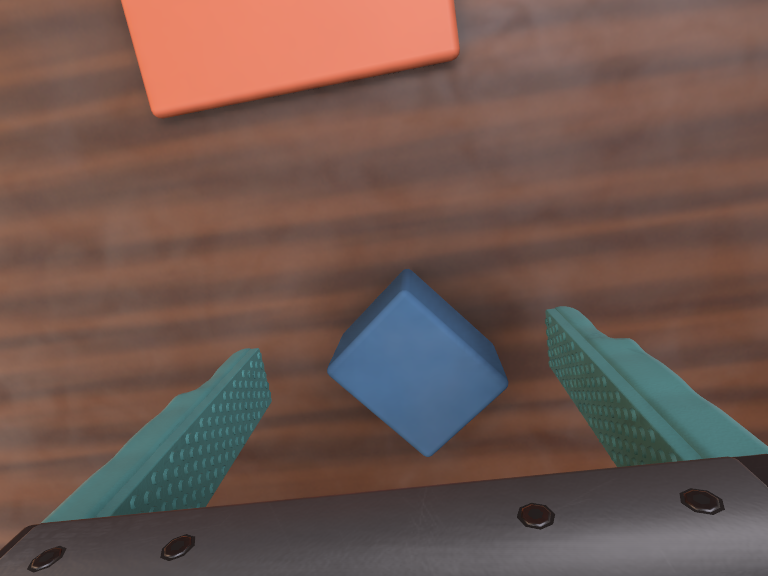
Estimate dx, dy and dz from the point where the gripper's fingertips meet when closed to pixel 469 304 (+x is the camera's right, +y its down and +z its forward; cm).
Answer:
(3.5, -1.9, 4.6)

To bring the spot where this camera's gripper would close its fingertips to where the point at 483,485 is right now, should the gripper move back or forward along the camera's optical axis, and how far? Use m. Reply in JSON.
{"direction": "back", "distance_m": 0.114}

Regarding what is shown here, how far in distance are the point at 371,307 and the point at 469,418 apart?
66 mm

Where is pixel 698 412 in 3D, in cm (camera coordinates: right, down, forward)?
(6.4, 2.5, 9.6)

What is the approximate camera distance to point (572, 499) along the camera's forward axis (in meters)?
0.064

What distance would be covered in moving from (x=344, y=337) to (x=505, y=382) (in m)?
0.076

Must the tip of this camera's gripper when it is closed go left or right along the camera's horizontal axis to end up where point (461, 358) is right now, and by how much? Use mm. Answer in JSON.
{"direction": "right", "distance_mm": 24}

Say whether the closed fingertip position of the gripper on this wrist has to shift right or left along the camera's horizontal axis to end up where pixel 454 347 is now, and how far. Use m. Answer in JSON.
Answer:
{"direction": "right", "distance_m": 0.021}

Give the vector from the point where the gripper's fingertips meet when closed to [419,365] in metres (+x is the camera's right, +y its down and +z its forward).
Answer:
(0.007, 0.004, 0.007)

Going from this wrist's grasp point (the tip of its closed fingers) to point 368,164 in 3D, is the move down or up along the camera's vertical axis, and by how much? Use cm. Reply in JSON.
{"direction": "up", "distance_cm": 8.4}

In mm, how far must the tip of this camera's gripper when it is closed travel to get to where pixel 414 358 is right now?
8

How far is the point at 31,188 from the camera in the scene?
23.1 cm

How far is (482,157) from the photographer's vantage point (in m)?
0.211

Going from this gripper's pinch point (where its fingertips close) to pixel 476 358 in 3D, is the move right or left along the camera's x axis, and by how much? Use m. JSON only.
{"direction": "right", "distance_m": 0.030}

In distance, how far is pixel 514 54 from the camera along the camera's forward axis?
0.200 m

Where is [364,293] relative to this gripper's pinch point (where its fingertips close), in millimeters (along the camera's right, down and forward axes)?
(-17, -24, 48)

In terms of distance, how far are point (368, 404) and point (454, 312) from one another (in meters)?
0.059

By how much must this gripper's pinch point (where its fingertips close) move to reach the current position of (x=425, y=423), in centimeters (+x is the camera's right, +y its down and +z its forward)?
(1.0, 3.0, 1.4)

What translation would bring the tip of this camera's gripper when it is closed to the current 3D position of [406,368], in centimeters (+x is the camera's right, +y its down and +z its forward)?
(0.2, 0.6, 0.8)

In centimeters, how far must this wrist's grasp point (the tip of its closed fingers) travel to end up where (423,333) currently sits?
1.3
